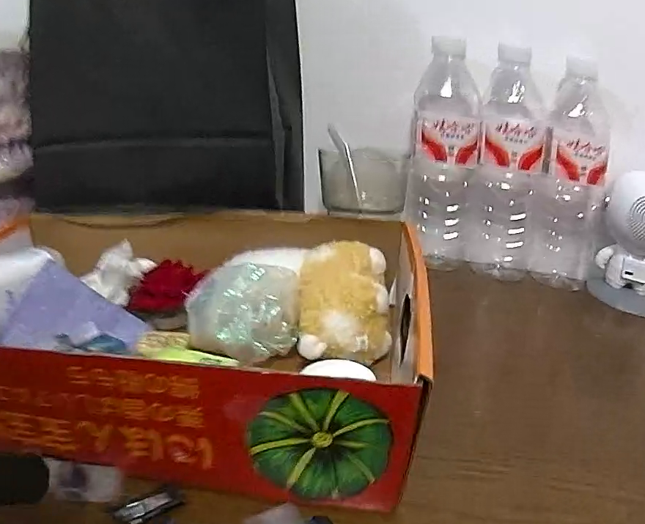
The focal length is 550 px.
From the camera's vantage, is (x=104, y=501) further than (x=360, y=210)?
No

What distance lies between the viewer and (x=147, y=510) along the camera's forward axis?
0.21 m

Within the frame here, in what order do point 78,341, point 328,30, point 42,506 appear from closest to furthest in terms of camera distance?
point 42,506 < point 78,341 < point 328,30

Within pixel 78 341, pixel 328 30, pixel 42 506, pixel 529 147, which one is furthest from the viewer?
pixel 328 30

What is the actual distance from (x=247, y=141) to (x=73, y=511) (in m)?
0.32

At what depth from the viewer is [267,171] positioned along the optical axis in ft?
1.48

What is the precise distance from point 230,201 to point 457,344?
0.731 feet

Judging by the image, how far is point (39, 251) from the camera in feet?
1.17

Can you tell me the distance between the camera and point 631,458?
26.4 cm

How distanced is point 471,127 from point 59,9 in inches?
15.51

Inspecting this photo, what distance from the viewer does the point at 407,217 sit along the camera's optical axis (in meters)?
0.52

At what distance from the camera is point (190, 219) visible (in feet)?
1.39

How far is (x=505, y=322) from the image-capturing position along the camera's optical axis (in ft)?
1.39

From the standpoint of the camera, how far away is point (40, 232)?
17.26 inches

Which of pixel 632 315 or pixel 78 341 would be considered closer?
pixel 78 341

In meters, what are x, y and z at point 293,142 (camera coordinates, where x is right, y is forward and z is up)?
(-0.025, 0.509, 0.114)

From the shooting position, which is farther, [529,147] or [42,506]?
[529,147]

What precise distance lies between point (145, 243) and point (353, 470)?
0.29m

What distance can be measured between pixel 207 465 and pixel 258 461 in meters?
0.02

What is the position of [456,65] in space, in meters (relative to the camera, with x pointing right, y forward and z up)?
(0.126, 0.474, 0.186)

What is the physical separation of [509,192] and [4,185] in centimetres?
50.6

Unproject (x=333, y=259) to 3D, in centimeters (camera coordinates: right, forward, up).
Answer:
(0.7, 35.8, 0.2)

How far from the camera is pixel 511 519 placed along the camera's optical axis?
0.22 metres
